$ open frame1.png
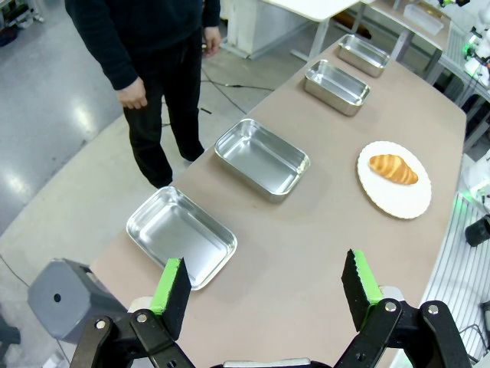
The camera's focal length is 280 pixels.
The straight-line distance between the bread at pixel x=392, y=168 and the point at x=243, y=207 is 37.6 cm.
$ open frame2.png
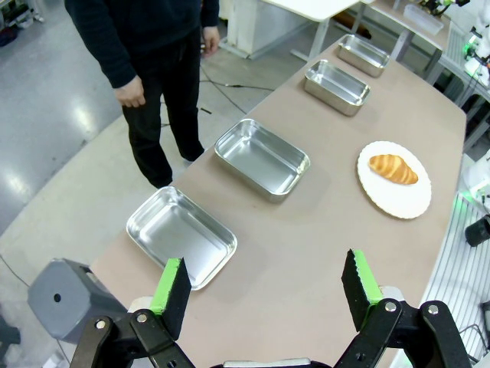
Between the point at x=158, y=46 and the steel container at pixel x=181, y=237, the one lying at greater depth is the point at x=158, y=46.
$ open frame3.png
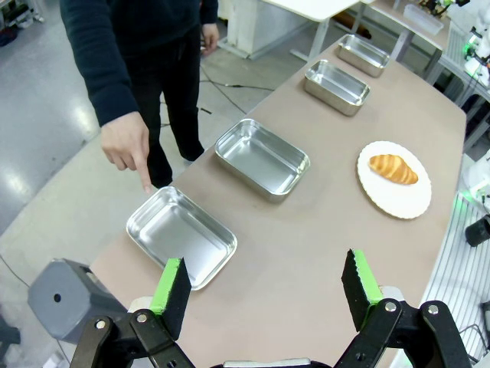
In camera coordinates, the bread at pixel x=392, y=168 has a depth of 60.9 cm.
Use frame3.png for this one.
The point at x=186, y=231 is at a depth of 53.0 cm.
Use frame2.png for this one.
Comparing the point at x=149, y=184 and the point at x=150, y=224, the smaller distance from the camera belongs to the point at x=150, y=224.
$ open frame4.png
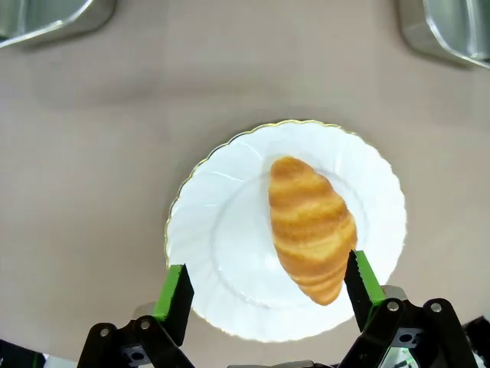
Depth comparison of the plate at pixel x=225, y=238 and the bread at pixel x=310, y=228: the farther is the plate.
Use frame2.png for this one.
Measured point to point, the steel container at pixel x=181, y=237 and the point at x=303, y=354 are 32.1 cm apart.
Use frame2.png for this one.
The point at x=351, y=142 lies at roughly 68.8 cm from the camera.
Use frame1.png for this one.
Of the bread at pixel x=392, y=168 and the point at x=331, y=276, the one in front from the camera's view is the point at x=331, y=276.
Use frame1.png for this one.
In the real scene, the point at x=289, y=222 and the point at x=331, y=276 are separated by 14.0 cm, point to point.
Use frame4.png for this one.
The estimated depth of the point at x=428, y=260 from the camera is 27.6 cm.
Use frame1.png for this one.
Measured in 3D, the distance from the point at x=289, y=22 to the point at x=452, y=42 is 148.4 cm.
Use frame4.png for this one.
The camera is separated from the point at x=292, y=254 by 20.7 cm.
